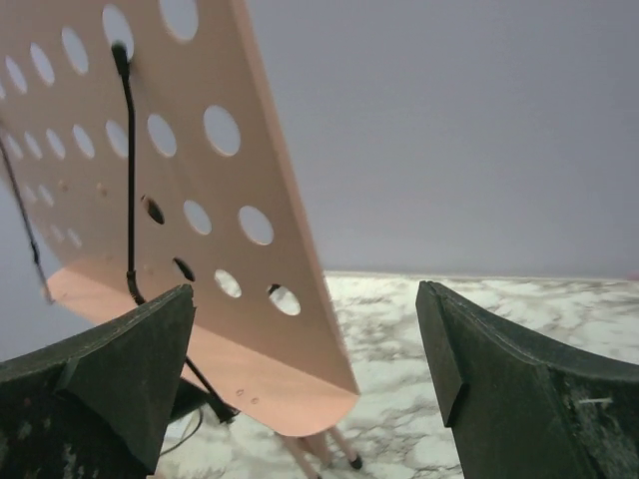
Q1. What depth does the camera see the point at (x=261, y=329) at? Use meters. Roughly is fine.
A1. 0.22 m

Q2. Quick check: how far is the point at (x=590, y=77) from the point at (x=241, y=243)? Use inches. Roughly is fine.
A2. 24 in

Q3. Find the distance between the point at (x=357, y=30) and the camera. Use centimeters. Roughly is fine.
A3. 62 cm

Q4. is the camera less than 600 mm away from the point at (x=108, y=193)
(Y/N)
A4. Y

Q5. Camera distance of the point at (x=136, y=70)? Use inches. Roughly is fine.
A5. 6 in

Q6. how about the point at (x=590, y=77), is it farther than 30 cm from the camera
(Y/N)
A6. Y

